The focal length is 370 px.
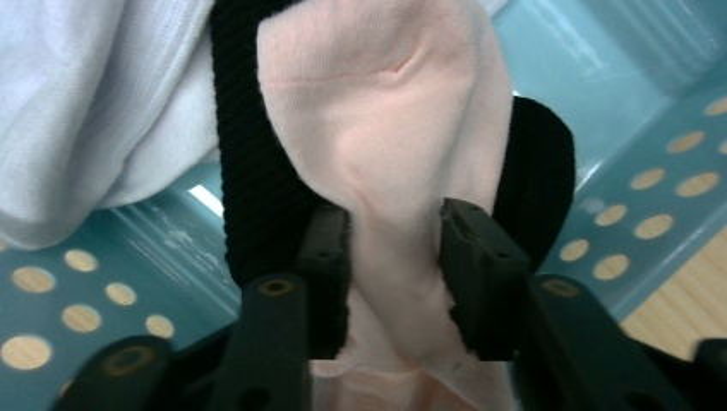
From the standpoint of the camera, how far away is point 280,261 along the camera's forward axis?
103 millimetres

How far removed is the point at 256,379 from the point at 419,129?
0.059m

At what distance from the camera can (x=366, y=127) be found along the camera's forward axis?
85 millimetres

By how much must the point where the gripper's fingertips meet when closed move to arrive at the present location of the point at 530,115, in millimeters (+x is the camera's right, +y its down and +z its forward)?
(43, -34, 3)

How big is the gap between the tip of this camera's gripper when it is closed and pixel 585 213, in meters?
0.066

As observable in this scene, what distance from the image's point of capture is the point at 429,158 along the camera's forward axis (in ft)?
0.277

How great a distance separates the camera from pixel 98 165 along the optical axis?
10.1 centimetres

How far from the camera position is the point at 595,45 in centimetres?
12.5

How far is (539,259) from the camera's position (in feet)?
0.372

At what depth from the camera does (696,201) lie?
0.093m

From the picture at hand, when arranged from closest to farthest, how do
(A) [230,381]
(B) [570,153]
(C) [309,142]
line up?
(A) [230,381], (C) [309,142], (B) [570,153]

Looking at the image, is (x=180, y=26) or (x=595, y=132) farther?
(x=595, y=132)

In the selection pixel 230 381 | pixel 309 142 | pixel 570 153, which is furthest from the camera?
pixel 570 153

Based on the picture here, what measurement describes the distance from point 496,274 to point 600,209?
7.1cm

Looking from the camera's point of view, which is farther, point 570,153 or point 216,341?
point 570,153

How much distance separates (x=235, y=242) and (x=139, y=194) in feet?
0.112

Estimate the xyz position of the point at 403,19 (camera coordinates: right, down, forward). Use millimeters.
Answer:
(8, -38, 77)

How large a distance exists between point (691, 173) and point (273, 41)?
0.114 metres

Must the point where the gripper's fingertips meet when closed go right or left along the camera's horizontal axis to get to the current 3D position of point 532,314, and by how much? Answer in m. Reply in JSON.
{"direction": "right", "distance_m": 0.020}

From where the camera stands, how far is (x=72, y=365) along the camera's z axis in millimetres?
85

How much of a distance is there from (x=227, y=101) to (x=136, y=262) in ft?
0.217

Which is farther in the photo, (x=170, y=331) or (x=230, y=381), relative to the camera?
(x=170, y=331)

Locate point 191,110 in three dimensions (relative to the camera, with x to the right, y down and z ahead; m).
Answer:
(-0.049, -0.027, 0.107)

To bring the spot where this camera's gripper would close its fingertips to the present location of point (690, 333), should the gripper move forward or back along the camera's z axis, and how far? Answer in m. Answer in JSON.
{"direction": "forward", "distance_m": 0.031}

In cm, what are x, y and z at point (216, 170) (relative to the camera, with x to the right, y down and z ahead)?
(-4.9, -1.2, 12.5)

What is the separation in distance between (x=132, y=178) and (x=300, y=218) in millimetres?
59

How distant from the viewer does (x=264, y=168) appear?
0.101 meters
